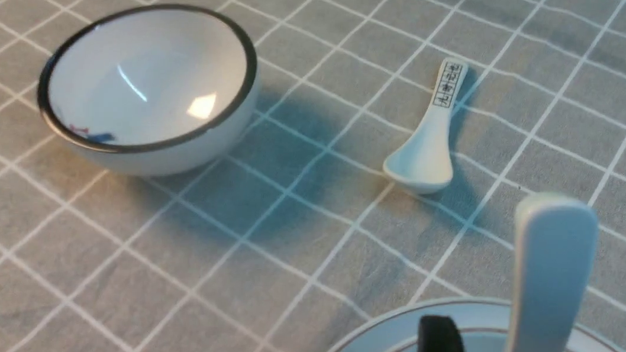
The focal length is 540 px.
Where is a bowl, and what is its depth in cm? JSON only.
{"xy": [151, 84], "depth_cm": 31.1}
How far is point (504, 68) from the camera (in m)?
0.35
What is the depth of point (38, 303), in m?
0.27
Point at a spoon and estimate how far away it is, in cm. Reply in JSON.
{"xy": [419, 164], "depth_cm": 29.8}
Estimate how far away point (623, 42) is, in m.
0.36
